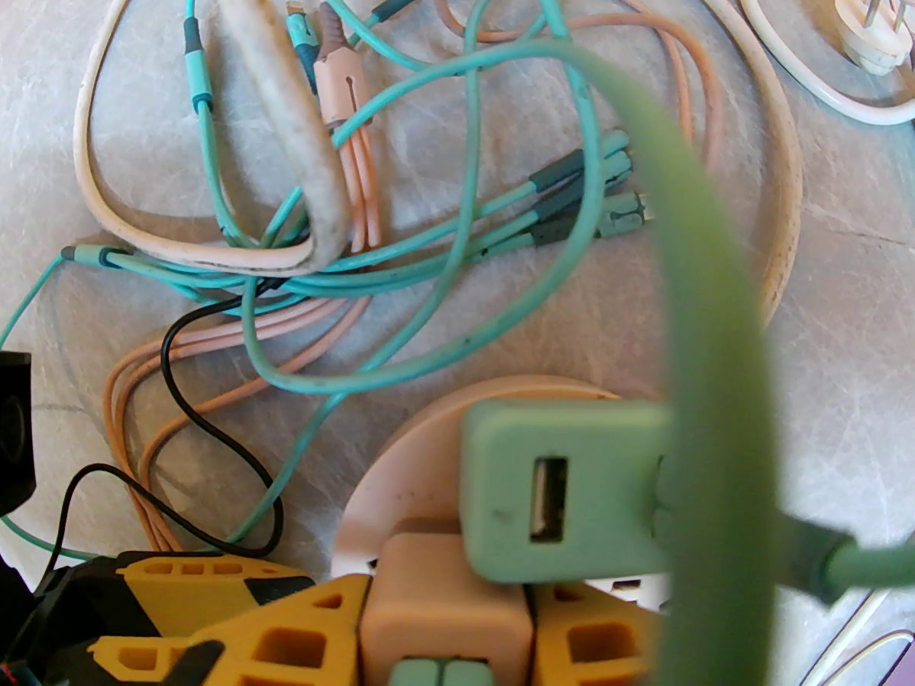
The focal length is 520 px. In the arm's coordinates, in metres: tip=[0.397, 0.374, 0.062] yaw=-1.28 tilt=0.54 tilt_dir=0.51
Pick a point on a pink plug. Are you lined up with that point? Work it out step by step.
Pink plug: at (445, 638)
Going straight down, the gripper lands at: (440, 578)
Error right in the image ≈ 0.003 m
Error up in the image ≈ 0.004 m
Image right, in the arm's axes = (cos(yaw), sin(yaw)) = (cos(-1.28), sin(-1.28)) = (0.287, -0.958)
Image up, in the arm's axes = (-sin(yaw), cos(yaw)) = (0.958, 0.287)
Move = error right × image right + error up × image up = 0.003 × (0.287, -0.958) + 0.004 × (0.958, 0.287) = (0.005, -0.002) m
Goal = tip + move = (0.397, 0.374) + (0.005, -0.002) = (0.402, 0.372) m
Distance to move = √(0.005² + (-0.002)²) = 0.005 m
Lined up (within 0.02 m)? 0.005 < 0.02, so yes
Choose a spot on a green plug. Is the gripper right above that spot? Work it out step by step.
Green plug: at (572, 485)
Going straight down, the gripper lands at: (440, 578)
Error right in the image ≈ 0.020 m
Error up in the image ≈ 0.026 m
Image right, in the arm's axes = (cos(yaw), sin(yaw)) = (cos(-1.28), sin(-1.28)) = (0.287, -0.958)
Image up, in the arm's axes = (-sin(yaw), cos(yaw)) = (0.958, 0.287)
Move = error right × image right + error up × image up = 0.020 × (0.287, -0.958) + 0.026 × (0.958, 0.287) = (0.031, -0.012) m
Goal = tip + move = (0.397, 0.374) + (0.031, -0.012) = (0.428, 0.362) m
Distance to move = √(0.031² + (-0.012)²) = 0.033 m
Lined up (within 0.02 m)? 0.033 ≥ 0.02, so no
